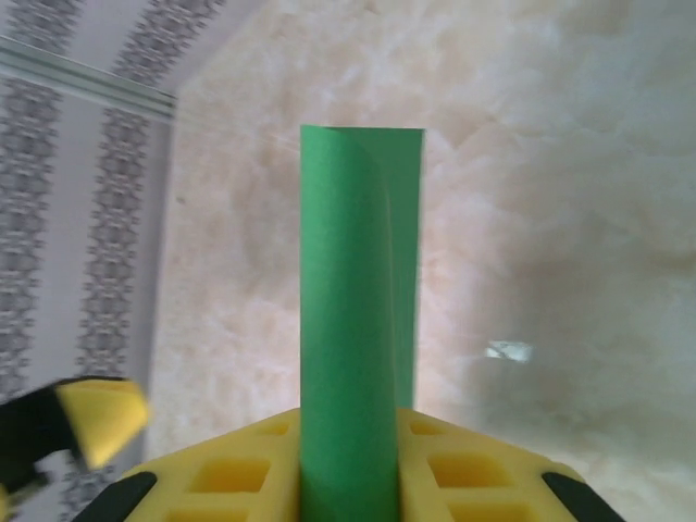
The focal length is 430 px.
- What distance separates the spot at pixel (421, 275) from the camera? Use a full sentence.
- The distance from the camera to the spot at pixel (421, 275) is 28.4cm.
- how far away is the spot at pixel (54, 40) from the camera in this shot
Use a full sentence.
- The photo places the spot at pixel (54, 40) at a depth of 61.0cm.
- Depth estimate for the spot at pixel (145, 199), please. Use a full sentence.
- Seen from the camera, the spot at pixel (145, 199) lies at a depth of 72.6cm.
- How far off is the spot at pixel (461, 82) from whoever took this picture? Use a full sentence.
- In camera coordinates, the spot at pixel (461, 82) has a depth of 27.6cm.
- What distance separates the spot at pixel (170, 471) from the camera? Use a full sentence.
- From where the picture was taken, the spot at pixel (170, 471) is about 6.4cm away.
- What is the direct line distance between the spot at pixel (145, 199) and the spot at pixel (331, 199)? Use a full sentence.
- Measured point to point, the spot at pixel (145, 199) and the spot at pixel (331, 199) are 74.8cm apart.
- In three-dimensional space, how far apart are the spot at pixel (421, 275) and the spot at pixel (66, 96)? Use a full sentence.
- The spot at pixel (66, 96) lies at a distance from the spot at pixel (421, 275) of about 67.2cm.
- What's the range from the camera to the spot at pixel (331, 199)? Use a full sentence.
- The camera sees the spot at pixel (331, 199) at a depth of 7.0cm.
